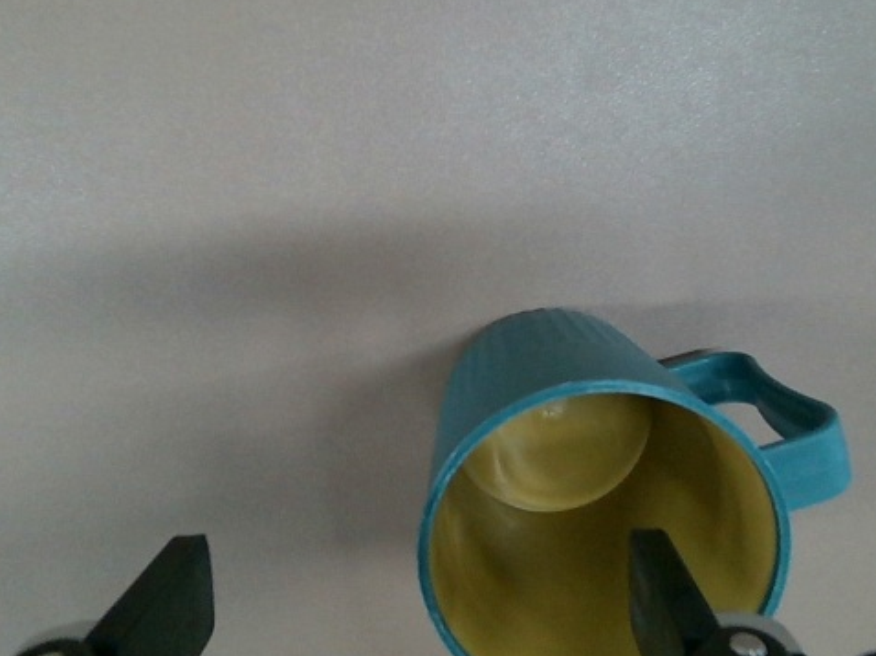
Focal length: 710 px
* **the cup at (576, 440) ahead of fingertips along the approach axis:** 81 millimetres.
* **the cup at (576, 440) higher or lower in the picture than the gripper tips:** Higher.
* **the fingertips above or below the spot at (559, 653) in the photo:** Above.
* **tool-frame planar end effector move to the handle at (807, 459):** 91 millimetres right, then 19 millimetres up.
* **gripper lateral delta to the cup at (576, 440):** 49 millimetres right.
